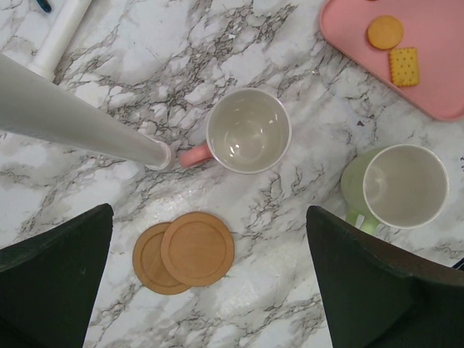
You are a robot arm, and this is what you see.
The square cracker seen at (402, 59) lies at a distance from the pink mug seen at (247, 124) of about 208 millimeters.
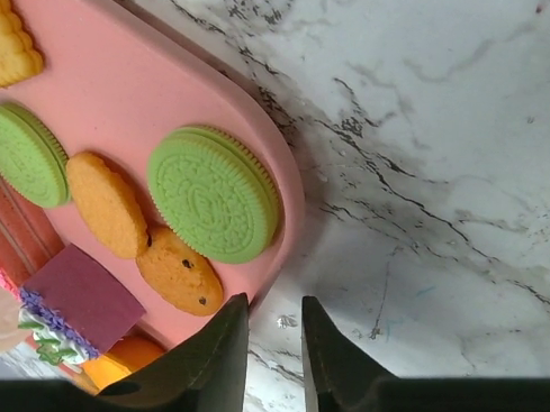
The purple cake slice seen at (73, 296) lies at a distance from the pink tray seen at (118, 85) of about 112 millimeters.
